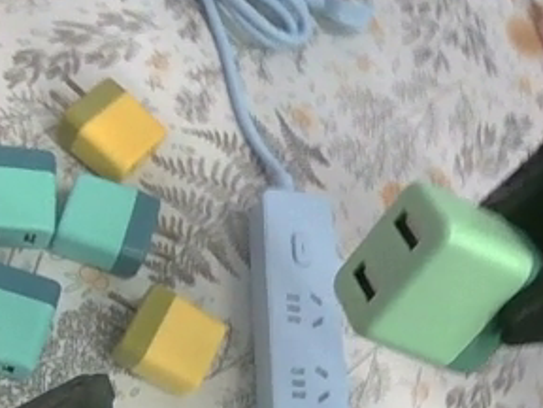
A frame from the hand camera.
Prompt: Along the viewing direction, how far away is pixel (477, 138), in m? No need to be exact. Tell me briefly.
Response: About 0.60 m from the camera.

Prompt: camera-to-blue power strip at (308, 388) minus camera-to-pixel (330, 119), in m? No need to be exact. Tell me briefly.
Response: My estimate is -0.13 m.

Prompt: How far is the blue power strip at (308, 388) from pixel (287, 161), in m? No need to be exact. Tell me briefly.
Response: I'd say 0.16 m.

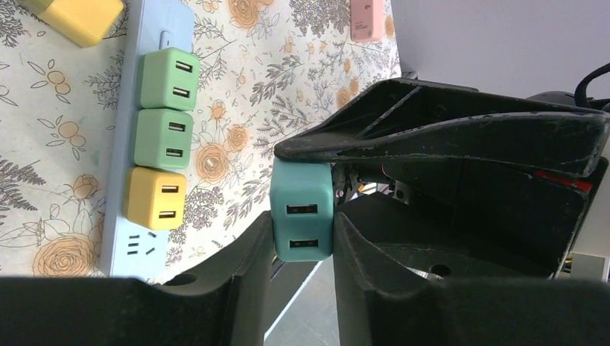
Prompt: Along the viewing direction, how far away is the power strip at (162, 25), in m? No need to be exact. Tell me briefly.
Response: About 0.25 m from the camera.

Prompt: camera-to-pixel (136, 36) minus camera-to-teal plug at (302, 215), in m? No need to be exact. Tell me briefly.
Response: My estimate is 0.11 m.

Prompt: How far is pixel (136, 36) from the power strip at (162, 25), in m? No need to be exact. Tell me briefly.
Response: I'd say 0.02 m.

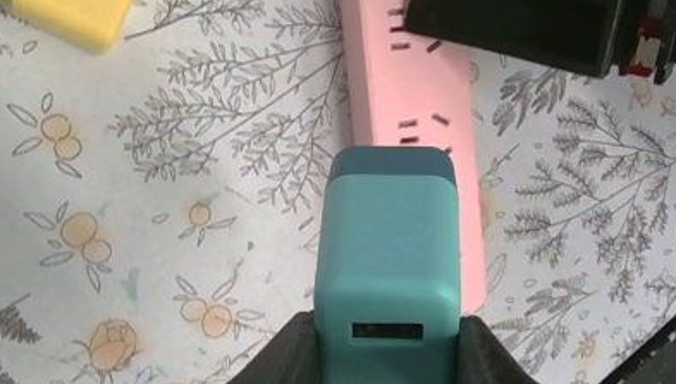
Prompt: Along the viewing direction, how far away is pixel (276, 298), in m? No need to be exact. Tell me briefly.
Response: About 0.30 m from the camera.

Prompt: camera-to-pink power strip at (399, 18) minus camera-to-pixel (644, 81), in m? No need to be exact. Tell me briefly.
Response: My estimate is -0.08 m.

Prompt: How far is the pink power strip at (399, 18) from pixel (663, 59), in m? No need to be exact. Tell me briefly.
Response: I'd say 0.10 m.

